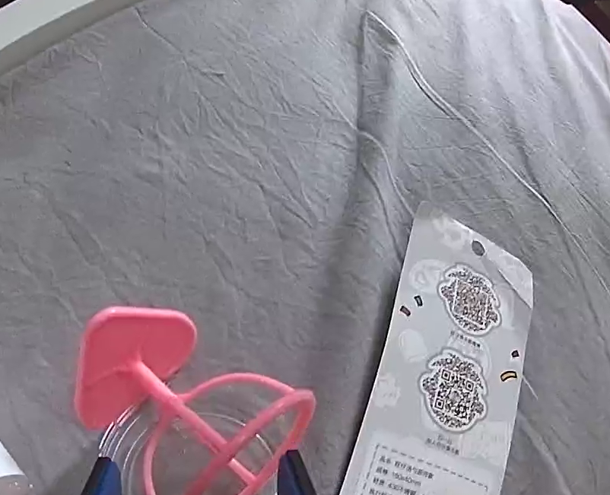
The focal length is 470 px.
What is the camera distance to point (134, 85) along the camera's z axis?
0.787 feet

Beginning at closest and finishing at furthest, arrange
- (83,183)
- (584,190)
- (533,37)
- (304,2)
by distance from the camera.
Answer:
1. (83,183)
2. (584,190)
3. (304,2)
4. (533,37)

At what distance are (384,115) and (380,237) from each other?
0.088 metres

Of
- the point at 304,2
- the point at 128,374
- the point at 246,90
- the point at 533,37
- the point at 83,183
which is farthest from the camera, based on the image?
the point at 533,37

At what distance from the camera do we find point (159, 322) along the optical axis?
14.1cm

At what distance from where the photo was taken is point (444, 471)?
157 millimetres

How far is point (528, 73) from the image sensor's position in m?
0.342

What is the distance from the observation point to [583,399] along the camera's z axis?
7.48 inches

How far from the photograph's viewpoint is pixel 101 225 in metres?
0.189

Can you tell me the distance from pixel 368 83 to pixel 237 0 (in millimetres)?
120

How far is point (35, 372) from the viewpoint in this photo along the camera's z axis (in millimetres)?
149

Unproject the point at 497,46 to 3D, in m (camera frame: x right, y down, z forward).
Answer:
(0.172, -0.180, 0.356)

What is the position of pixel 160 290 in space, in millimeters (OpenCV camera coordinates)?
(-57, 16, 178)

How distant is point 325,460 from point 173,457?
0.177ft

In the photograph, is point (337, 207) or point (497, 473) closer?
point (497, 473)

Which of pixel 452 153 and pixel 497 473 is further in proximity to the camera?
pixel 452 153

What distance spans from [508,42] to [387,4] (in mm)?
114

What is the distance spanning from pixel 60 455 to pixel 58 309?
5.9cm

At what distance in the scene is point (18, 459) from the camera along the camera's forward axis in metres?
0.130

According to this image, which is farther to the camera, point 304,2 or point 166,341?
point 304,2

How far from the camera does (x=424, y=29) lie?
33.9 centimetres

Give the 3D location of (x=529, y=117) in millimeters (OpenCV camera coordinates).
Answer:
(163, -100, 301)

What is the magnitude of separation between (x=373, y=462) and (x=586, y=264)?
177mm
